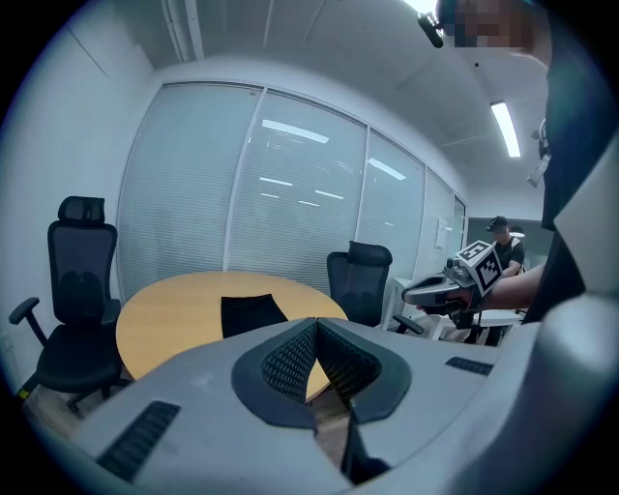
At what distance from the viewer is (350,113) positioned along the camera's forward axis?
3.754ft

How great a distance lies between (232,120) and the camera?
0.87 meters

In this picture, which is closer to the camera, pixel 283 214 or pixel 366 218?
pixel 283 214

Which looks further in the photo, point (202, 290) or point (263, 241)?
point (263, 241)

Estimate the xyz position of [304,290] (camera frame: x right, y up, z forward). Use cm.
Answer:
(-4.0, -27.5, 89.7)

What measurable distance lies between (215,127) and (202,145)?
185mm

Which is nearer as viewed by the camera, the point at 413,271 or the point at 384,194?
the point at 384,194

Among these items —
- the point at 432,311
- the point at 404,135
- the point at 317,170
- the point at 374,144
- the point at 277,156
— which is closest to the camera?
the point at 432,311

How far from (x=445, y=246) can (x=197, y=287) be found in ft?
10.50

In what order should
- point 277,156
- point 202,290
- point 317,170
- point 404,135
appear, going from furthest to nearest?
point 404,135 > point 317,170 > point 277,156 > point 202,290

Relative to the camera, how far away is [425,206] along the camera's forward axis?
1.65 meters

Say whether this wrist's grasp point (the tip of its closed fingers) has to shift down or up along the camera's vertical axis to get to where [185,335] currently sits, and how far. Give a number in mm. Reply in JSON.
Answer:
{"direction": "down", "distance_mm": 211}

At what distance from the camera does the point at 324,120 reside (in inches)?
43.31

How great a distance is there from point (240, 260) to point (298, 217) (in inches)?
22.33

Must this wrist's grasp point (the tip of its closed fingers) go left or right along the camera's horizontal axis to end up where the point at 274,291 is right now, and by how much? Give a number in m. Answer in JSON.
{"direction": "left", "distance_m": 0.214}

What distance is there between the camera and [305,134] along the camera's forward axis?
1.07 meters

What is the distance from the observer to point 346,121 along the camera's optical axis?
116.7 centimetres

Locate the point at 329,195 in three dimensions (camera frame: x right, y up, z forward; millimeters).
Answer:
(161, 442, 1209)

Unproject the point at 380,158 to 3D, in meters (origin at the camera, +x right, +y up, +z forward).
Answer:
(0.743, 0.948, 1.324)

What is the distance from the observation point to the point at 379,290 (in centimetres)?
100.9

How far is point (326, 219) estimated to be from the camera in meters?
1.23

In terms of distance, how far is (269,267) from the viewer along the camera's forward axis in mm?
1127

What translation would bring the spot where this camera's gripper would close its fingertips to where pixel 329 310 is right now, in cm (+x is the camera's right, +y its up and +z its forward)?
(8.3, -25.7, 56.2)

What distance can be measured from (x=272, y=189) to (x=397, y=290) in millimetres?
1741

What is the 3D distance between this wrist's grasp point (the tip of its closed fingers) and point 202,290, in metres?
0.76

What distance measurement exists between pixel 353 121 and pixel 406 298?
5.582ft

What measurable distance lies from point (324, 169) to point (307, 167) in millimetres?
157
